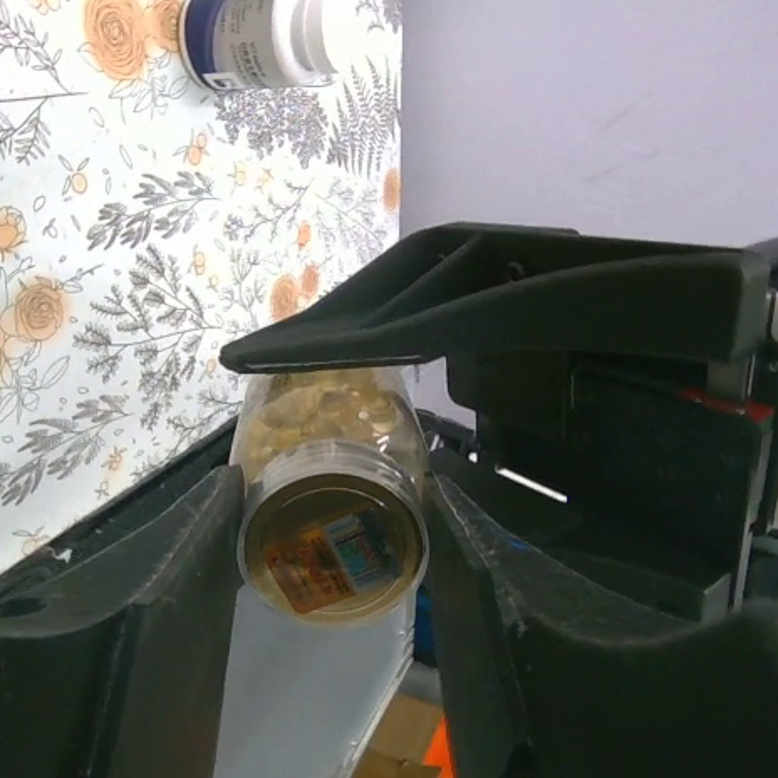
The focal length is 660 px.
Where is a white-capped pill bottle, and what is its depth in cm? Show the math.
Position in the image: (238, 42)
Edge pixels: (181, 45), (351, 45)
Apparent size = 351 - 181 = 170 px
Actual size: about 9.2 cm
Distance from the camera = focal length * actual size / apparent size = 660 * 9.2 / 170 = 35.7 cm
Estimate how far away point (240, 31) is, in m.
0.333
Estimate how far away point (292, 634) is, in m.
0.616
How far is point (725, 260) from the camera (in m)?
0.125
